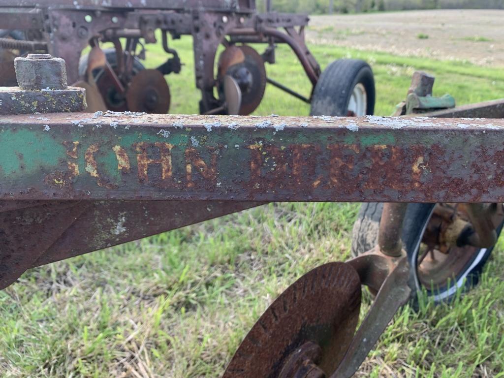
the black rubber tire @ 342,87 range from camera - 3909 millimeters
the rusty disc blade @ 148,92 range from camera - 4060 millimeters
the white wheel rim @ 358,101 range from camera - 4351 millimeters
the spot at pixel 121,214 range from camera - 2086 millimeters
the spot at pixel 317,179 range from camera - 1960 millimeters
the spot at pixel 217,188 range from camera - 1960 millimeters
